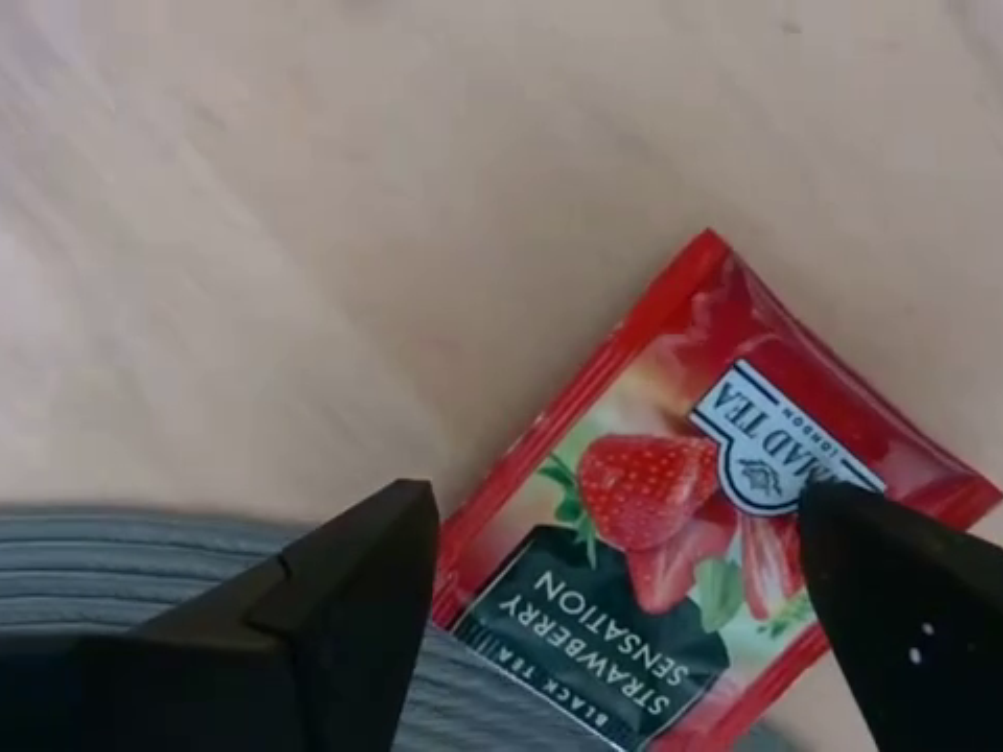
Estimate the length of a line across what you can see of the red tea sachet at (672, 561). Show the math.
Actual span ≈ 6.6 cm
Edges: (548, 700), (847, 367)
Apparent span = √((847 − 548)² + (700 − 367)²) = 448 px
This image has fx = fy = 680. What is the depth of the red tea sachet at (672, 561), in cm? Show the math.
Depth = focal length × actual span / apparent span = 680 × 6.6 / 448 = 10.0 cm
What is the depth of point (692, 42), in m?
0.082
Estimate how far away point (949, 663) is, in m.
0.071
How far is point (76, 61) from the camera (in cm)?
8.2
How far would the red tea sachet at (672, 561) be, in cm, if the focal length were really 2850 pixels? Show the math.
Depth = focal length × actual span / apparent span = 2850 × 6.6 / 448 = 42.0 cm
